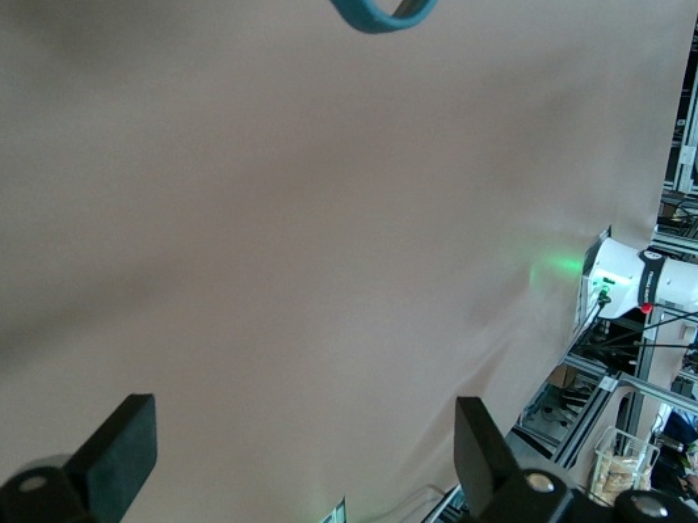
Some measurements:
(1) I need to point straight at the handle seen at [369, 15]. How much left/right, how much up/down (centimeters)?
Solution: 1.9 to the right and 12.0 up
(2) Along the viewing direction, how far away is the handle seen at [369, 15] (centimeters)?
Solution: 14.3
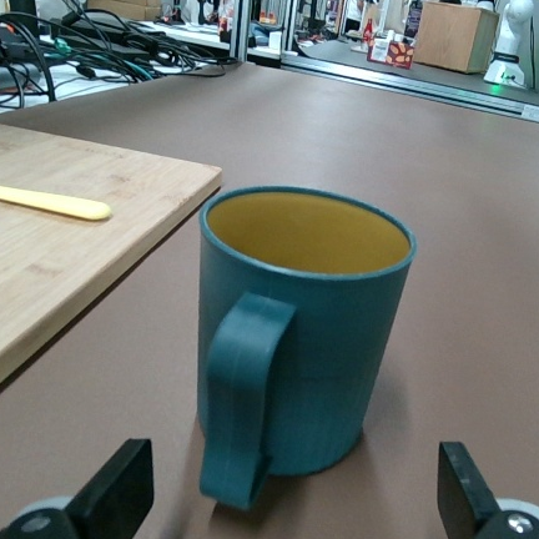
(3) I need to point straight at the cup seen at [303, 411]. How much left/right, how much up/down (centimeters)?
Solution: 0.2 to the right and 1.1 up
(4) Along the viewing direction, how far away is the rectangular bamboo cutting board seen at [13, 268] (centimeters)?
Solution: 26.1
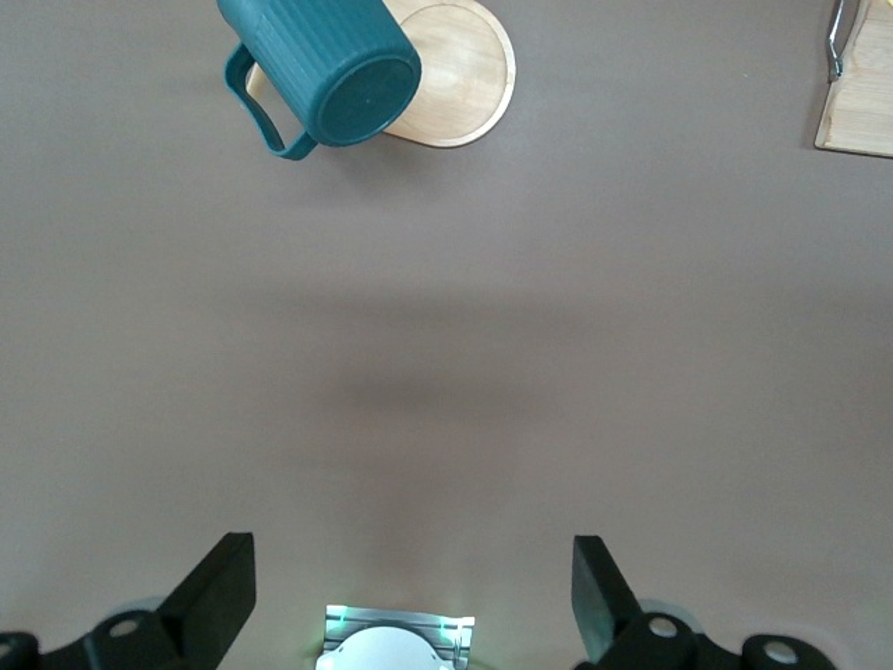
(5) I need to point straight at the handle seen at [237, 69]. How much left/right, how much up/down (centimeters)?
Solution: 12.1 to the left and 21.4 up
(6) Along the viewing direction, how far away is the handle seen at [237, 69] (centimeters)?
Solution: 33.0
